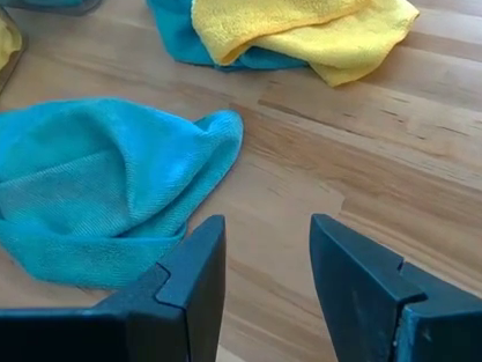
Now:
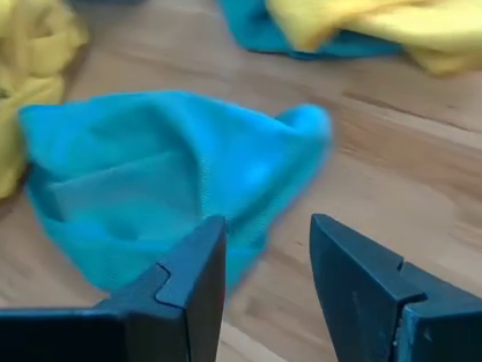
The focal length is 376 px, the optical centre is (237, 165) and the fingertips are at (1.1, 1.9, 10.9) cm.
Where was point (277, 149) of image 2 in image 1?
[195, 151]
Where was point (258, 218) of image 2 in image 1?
[177, 210]
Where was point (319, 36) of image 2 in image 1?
[235, 51]
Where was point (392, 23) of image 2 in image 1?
[296, 42]
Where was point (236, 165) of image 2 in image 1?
[159, 165]
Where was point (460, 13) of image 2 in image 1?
[352, 35]
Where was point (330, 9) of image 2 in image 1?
[244, 29]
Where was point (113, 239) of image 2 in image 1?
[50, 234]
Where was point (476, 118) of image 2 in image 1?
[366, 125]
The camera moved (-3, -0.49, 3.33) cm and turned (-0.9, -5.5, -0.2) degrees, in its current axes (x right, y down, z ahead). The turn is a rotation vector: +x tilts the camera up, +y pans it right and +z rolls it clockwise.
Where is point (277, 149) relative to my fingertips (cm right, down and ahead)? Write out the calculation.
Same point in image 1: (195, 151)
Lens distortion: small
Corrected for the turn = (195, 151) rotated by (0.9, 5.5, 0.2) degrees = (231, 145)
Disparity in x = 231 - 277 = -46 px
Pixels from centre = 231 - 237 = -6 px
Depth = (focal length * move right - pixels from centre * move ahead) / disparity = (376 * (-3) - (-6) * 3.33) / (-46) = (-1128 - (-19.98)) / (-46) = -1108.02 / (-46) = 24.1 cm
Right of the camera = (x - centre x) * depth / focal length = (277 - 237) * 24.1 / 376 = 2.6 cm
Down from the camera = (y - centre y) * depth / focal length = (149 - 165) * 24.1 / 376 = -1.0 cm
From the fingertips = (right, down, depth) - fingertips = (2.6, -1.0, 24.1) - (1.1, 1.9, 10.9) = (1.5, -2.9, 13.2) cm
Between the fingers? no
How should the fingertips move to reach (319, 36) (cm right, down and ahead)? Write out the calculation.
Same point in image 1: (235, 51)
Lens distortion: small
Corrected for the turn = (235, 51) rotated by (0.9, 5.5, 0.2) degrees = (272, 44)
Disparity in x = 272 - 319 = -47 px
Pixels from centre = 272 - 237 = 35 px
Depth = (focal length * move right - pixels from centre * move ahead) / disparity = (376 * (-3) - 35 * 3.33) / (-47) = (-1128 - 116.55) / (-47) = -1244.55 / (-47) = 26.5 cm
Right of the camera = (x - centre x) * depth / focal length = (319 - 237) * 26.5 / 376 = 5.8 cm
Down from the camera = (y - centre y) * depth / focal length = (36 - 165) * 26.5 / 376 = -9.1 cm
From the fingertips = (right, down, depth) - fingertips = (5.8, -9.1, 26.5) - (1.1, 1.9, 10.9) = (4.7, -11.0, 15.6) cm
Between the fingers? no
